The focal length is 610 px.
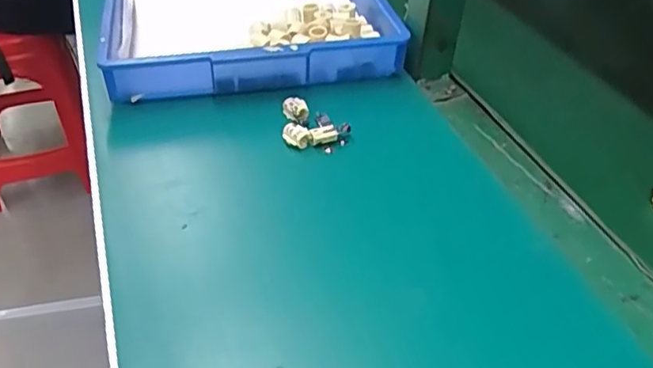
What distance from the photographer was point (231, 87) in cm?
57.2

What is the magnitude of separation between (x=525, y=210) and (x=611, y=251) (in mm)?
66

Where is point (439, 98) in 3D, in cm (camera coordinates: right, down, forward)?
(10.9, -8.2, 59.2)

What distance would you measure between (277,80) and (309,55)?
4.0cm

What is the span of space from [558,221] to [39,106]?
1.723 metres

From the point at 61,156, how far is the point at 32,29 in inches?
12.04

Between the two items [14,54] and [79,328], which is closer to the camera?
[79,328]

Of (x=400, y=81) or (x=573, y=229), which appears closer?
(x=573, y=229)

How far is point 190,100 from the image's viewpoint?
564 millimetres

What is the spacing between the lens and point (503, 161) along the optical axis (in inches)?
20.27

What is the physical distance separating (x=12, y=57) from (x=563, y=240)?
132.7cm

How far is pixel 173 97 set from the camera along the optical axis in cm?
56.2

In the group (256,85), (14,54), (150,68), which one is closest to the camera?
(150,68)

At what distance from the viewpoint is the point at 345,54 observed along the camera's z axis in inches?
22.68

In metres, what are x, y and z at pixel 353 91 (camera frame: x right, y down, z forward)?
(0.026, -0.091, 0.599)

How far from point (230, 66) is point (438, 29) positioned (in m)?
0.198

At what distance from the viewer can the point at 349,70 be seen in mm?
589

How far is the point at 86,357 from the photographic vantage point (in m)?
0.834

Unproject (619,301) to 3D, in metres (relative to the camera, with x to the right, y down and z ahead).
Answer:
(0.191, 0.077, 0.404)

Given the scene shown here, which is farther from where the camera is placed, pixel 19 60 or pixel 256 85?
pixel 19 60

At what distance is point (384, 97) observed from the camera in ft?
1.949

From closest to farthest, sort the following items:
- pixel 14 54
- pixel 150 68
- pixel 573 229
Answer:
pixel 573 229, pixel 150 68, pixel 14 54

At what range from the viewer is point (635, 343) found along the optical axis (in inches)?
15.06
